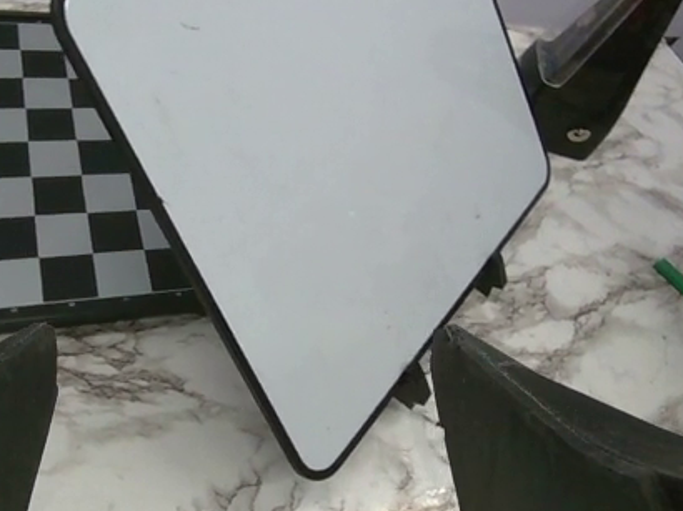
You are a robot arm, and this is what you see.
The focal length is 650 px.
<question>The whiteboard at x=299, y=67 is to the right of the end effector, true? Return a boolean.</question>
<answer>true</answer>
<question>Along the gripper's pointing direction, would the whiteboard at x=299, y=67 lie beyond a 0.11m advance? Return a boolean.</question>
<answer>true</answer>
